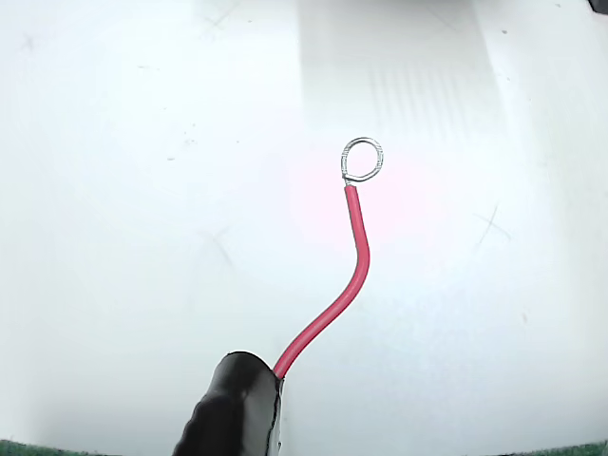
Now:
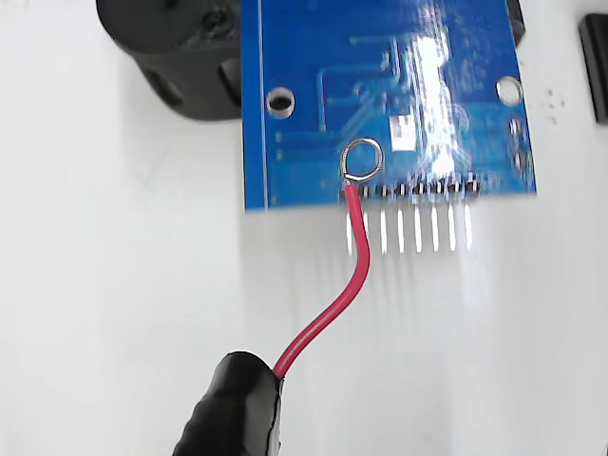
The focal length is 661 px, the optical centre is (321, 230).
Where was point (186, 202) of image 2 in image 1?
[255, 36]
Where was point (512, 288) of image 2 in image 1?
[545, 109]
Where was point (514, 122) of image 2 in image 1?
out of view
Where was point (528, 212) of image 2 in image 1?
[549, 60]
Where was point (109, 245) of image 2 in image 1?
[177, 66]
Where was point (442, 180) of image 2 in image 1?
out of view
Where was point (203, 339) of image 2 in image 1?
[263, 134]
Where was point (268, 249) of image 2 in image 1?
[328, 68]
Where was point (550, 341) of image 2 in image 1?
[587, 154]
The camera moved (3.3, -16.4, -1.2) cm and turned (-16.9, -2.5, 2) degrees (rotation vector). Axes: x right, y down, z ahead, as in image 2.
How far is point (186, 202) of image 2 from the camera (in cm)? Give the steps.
In image 1: (255, 36)
Lens distortion: too large to triangulate
Estimated depth ≈ 27.4 cm
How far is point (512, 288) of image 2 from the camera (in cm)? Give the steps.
In image 1: (545, 109)
Lens distortion: too large to triangulate
Estimated depth ≈ 26.2 cm
